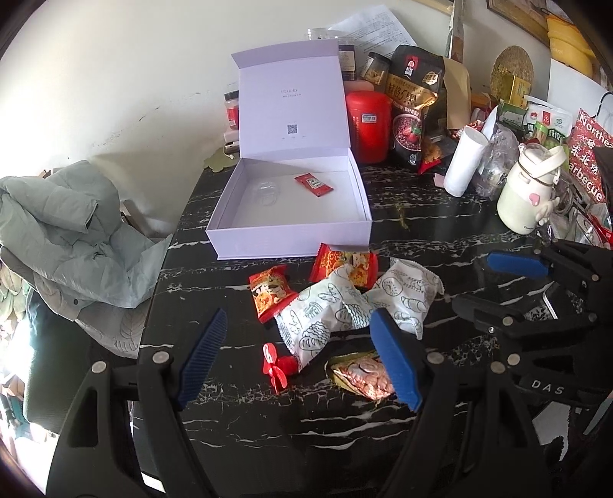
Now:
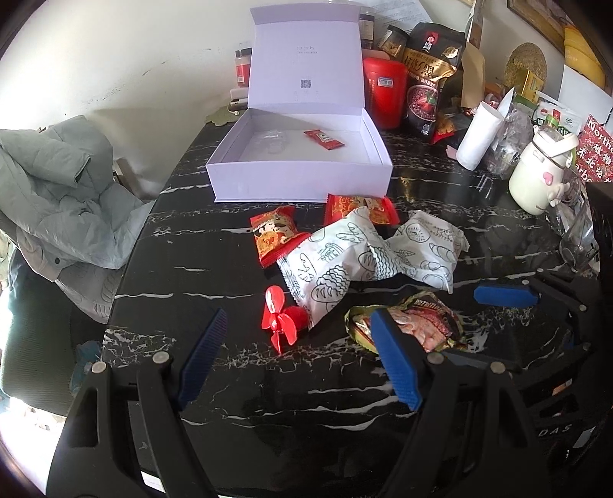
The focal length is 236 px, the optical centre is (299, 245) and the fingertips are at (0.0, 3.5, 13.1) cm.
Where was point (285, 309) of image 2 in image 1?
[279, 359]
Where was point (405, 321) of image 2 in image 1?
[372, 369]
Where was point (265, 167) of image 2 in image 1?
[258, 231]
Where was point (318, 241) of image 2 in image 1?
[304, 299]
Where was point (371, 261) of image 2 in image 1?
[346, 316]
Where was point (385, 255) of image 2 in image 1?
[358, 310]
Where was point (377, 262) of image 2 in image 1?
[352, 316]
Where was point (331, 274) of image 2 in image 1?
[313, 328]
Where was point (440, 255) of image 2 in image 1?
[410, 307]
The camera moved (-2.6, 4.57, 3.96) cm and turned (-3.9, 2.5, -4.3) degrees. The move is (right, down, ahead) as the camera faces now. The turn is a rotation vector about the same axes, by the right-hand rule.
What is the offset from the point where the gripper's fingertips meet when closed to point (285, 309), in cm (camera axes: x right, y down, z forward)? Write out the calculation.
In image 1: (279, 359)
Lens distortion: too large to triangulate
Estimated depth ≈ 17.3 cm
Right of the camera = (x − centre x) × depth ÷ focal length = (285 − 299) × 17.3 ÷ 236 = -1.0 cm
Down from the camera = (y − centre y) × depth ÷ focal length = (309 − 245) × 17.3 ÷ 236 = 4.7 cm
Offset = (right, down, depth) − fingertips = (-1.0, 4.7, 17.3) − (0.0, 3.5, 13.1) = (-1.0, 1.2, 4.2) cm
Would the fingertips close on that exact spot? no
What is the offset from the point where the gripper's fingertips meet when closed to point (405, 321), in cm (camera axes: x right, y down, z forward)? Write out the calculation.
In image 1: (372, 369)
Lens distortion: large, but it mostly cancels out here
Without the rotation = (372, 369) rotated by (3.9, -2.5, 4.3) degrees = (350, 352)
Parallax in x = 350 − 405 = -55 px
Pixels from centre = 350 − 299 = 51 px
Depth = (focal length × move right − pixels from centre × move ahead) ÷ parallax = (236 × (-2.6) − 51 × 3.96) ÷ (-55) = (-613.6 − 201.96) ÷ (-55) = -815.56 ÷ (-55) = 14.8 cm
Right of the camera ≈ 7.5 cm
Down from the camera ≈ 5.3 cm
Offset = (right, down, depth) − fingertips = (7.5, 5.3, 14.8) − (0.0, 3.5, 13.1) = (7.5, 1.8, 1.7) cm
Would the fingertips close on that exact spot? no
